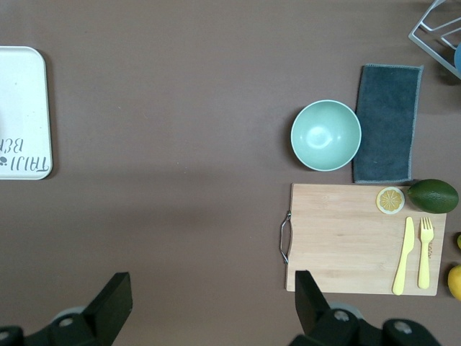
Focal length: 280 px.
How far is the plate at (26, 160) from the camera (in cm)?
56.2
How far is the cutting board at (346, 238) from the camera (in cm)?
60.3
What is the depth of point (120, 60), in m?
0.555
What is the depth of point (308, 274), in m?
0.139
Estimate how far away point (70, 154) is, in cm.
57.7
